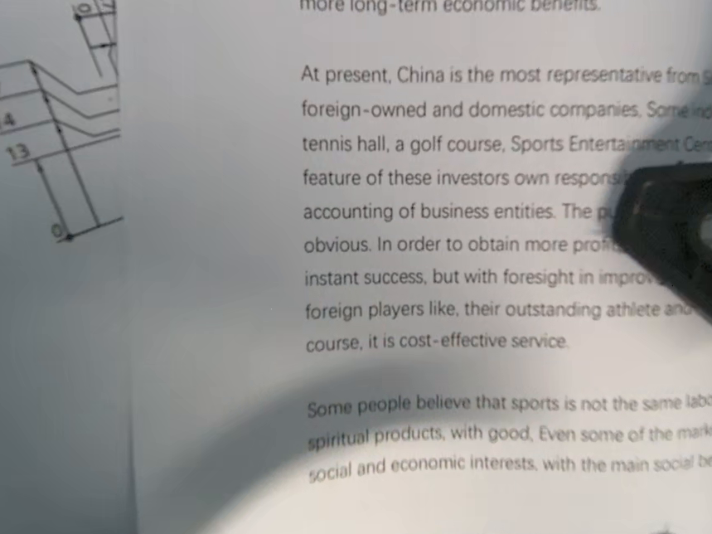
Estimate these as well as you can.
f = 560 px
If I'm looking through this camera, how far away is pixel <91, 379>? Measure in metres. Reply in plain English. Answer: The camera is 0.097 m from pixel <91, 379>.
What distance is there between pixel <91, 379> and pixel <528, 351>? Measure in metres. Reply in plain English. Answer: The distance is about 0.084 m.
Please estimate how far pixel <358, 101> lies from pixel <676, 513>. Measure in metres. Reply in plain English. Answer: Roughly 0.110 m.
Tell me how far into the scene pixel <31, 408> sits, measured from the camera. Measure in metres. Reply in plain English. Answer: It's roughly 0.093 m from the lens.
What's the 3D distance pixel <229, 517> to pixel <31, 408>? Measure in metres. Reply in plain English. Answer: Looks like 0.040 m.
